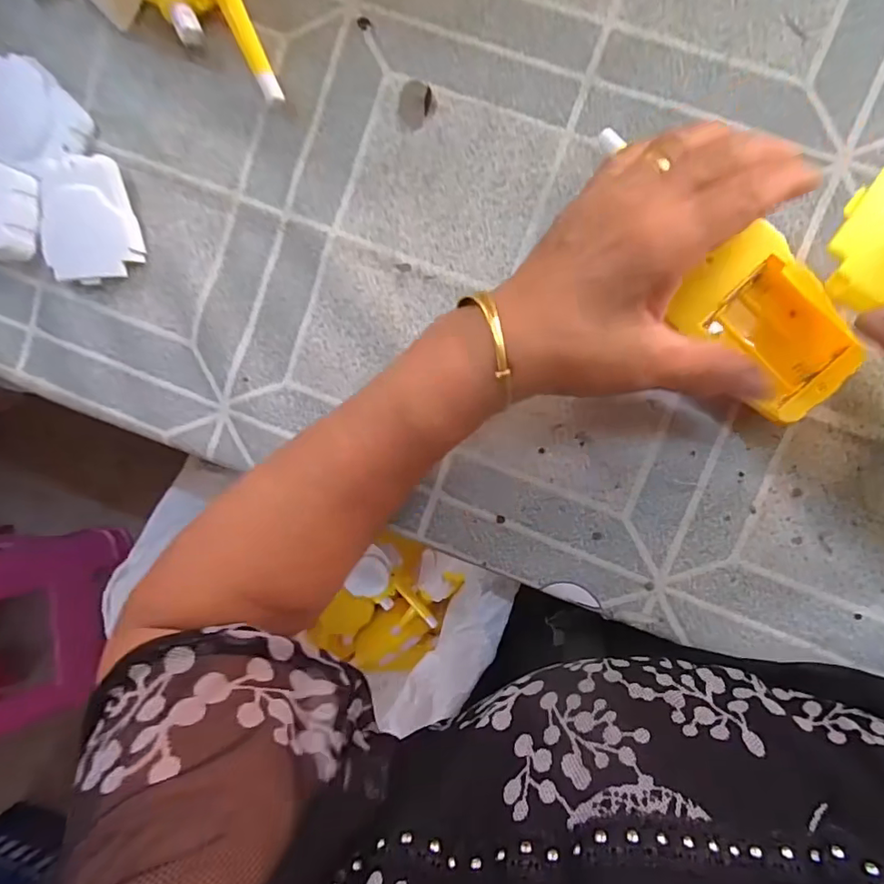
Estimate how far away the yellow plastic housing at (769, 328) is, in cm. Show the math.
Endpoints: (705, 259), (837, 391)
True span ~ 9.0 cm
Span in the image = sqrt((837 - 705)**2 + (391 - 259)**2) = 187 px
Focal length ~ 540 px
Depth = focal length * true span / span in the image = 540 * 9.0 / 187 = 26.0 cm
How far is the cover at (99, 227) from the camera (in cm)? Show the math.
Endpoints: (95, 153), (95, 284)
True span ~ 7.3 cm
Span in the image = 284 - 153 = 131 px
Depth = focal length * true span / span in the image = 540 * 7.3 / 131 = 30.1 cm
